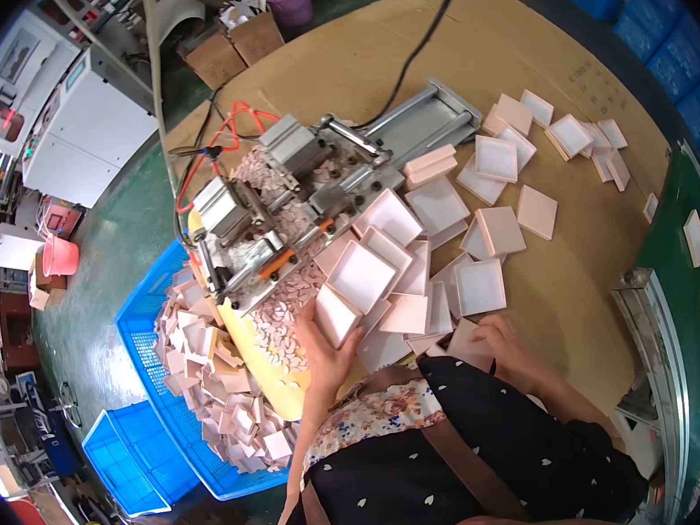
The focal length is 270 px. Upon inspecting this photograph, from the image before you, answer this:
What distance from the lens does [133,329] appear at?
2.655ft

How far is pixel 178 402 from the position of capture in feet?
2.597

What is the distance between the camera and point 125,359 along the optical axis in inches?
53.44

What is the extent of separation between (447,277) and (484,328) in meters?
0.107

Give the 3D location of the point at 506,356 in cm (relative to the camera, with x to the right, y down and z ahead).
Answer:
(21.5, 12.9, 31.4)

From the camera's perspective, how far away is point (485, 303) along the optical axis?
0.390m

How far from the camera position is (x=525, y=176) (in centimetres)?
42.1

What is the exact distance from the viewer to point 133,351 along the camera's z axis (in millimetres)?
763

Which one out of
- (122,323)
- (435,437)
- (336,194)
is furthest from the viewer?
(122,323)

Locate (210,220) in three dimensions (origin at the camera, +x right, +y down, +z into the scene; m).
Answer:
(-0.214, -0.066, 0.378)

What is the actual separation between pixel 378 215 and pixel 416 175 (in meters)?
0.084

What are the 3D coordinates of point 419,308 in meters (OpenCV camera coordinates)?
(0.105, 0.070, 0.400)

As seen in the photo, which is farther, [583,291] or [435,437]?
[583,291]

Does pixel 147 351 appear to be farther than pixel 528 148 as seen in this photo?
Yes

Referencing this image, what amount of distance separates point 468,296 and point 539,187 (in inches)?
10.31

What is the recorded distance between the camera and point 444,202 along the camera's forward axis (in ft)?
1.376

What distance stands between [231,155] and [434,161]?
43.6 centimetres

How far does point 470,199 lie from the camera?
44.2cm

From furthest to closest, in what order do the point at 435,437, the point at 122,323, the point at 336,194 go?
1. the point at 122,323
2. the point at 336,194
3. the point at 435,437

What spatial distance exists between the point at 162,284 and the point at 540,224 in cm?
111.9

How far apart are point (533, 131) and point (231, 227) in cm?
61.2

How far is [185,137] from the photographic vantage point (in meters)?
0.585

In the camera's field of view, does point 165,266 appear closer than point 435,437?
No
